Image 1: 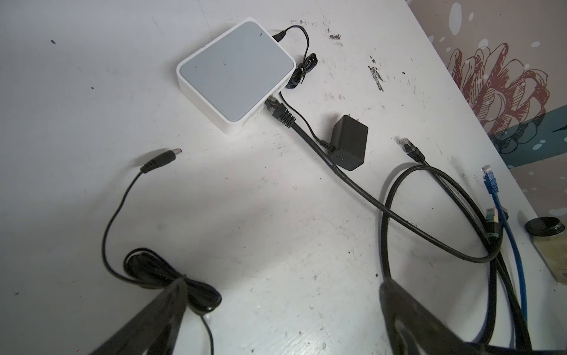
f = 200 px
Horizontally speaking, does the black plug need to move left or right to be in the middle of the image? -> right
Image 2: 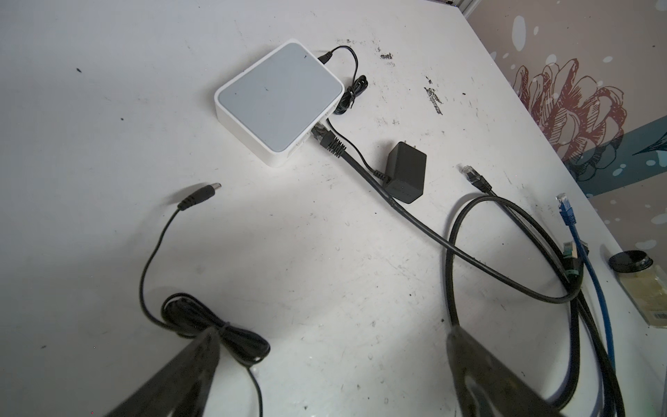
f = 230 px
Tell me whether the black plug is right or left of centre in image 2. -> left
